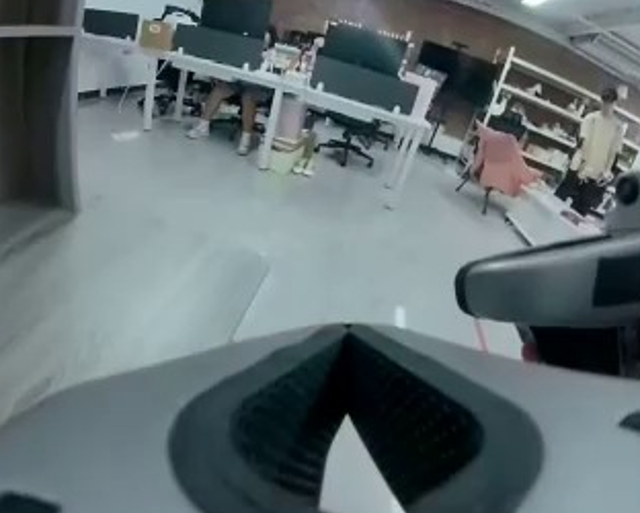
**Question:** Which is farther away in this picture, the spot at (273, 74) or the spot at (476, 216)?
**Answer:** The spot at (476, 216), it's more distant.

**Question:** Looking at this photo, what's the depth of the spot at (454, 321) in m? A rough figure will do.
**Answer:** Depth: 1.4 m.

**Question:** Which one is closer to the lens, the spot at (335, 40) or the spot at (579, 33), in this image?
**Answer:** The spot at (335, 40) is the nearer one.

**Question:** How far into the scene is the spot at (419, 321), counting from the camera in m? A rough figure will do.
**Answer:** It's about 1.3 m away.

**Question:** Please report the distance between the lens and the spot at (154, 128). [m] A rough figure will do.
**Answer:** Roughly 2.1 m.

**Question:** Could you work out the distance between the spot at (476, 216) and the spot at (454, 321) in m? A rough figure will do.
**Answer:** Roughly 1.4 m in a straight line.

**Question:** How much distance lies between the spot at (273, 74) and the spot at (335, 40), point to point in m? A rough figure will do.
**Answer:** My estimate is 0.4 m.

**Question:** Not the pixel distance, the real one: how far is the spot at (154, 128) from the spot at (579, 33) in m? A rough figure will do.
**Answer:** Approximately 4.7 m.

